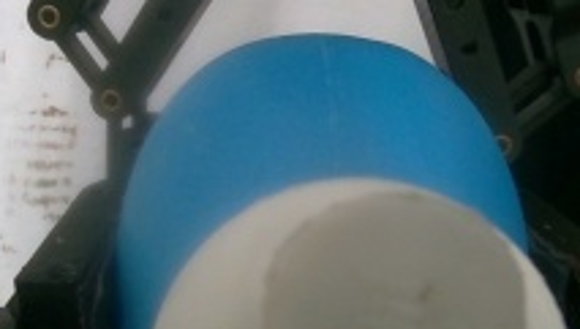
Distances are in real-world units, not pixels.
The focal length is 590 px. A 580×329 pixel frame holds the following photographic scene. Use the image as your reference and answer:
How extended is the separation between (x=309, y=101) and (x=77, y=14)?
0.265 ft

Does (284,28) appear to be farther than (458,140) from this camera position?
Yes

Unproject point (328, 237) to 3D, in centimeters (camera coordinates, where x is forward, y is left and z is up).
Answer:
(5.6, -0.3, -0.7)

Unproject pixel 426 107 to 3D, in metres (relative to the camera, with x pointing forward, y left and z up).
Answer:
(0.078, -0.017, 0.007)

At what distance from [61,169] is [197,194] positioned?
0.319 meters

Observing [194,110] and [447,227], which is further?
[194,110]

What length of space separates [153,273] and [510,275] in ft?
0.135

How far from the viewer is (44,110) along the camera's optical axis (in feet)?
1.185

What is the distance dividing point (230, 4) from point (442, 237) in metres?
0.332

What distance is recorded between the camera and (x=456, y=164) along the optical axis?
7.4cm

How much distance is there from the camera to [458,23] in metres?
0.127

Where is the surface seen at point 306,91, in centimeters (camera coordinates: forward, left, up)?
(7.6, -0.2, 0.9)

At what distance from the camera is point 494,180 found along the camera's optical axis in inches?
3.13

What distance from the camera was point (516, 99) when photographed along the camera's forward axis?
0.435 ft

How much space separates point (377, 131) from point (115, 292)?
0.041 m

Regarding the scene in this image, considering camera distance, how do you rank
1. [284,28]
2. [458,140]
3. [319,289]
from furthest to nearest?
[284,28] > [458,140] > [319,289]

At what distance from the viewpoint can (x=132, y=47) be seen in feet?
0.426

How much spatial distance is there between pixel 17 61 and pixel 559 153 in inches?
15.87

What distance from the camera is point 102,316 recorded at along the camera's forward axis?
7.4 centimetres

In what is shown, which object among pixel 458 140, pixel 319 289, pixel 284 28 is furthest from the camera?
pixel 284 28

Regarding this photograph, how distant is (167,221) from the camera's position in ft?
0.241

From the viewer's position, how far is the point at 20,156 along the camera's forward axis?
360mm

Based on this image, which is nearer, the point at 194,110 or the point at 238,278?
the point at 238,278
